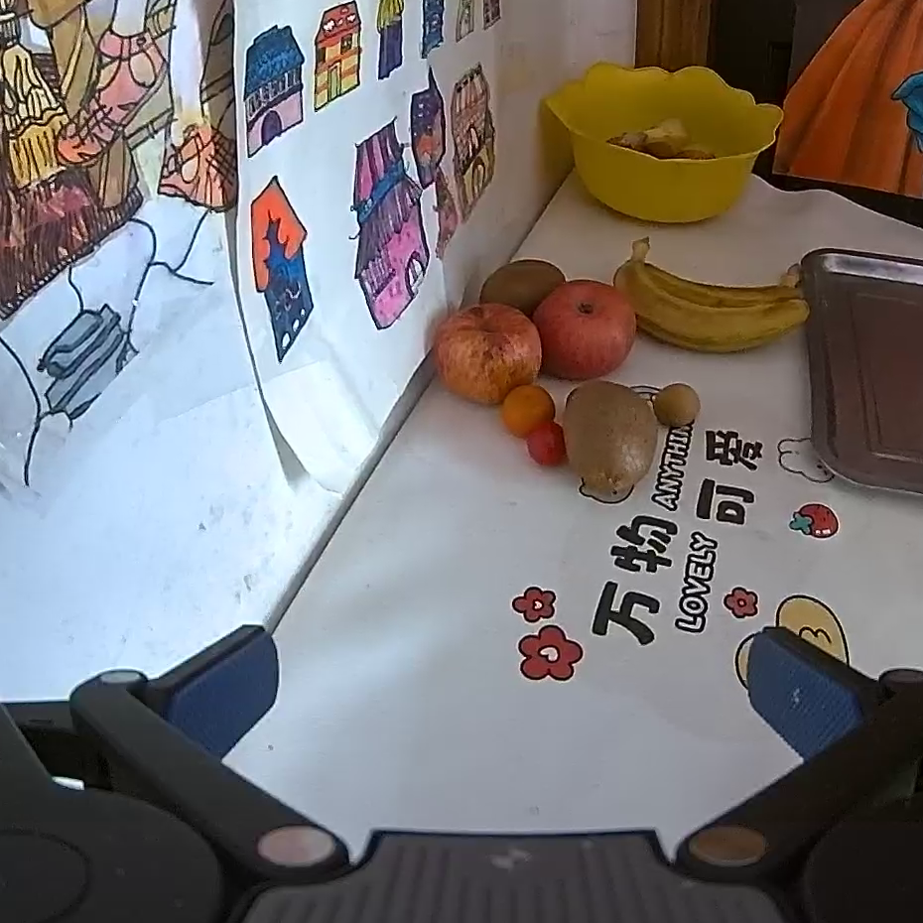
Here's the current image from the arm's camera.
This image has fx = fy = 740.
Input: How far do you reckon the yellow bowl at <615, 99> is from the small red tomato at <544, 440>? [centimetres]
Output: 44.8cm or so.
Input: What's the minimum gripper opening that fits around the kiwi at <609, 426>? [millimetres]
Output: 52mm
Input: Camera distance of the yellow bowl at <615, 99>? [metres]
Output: It's roughly 0.695m from the lens.
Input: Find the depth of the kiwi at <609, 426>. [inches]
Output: Close to 16.3in.
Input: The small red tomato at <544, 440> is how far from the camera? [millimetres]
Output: 441mm from the camera.
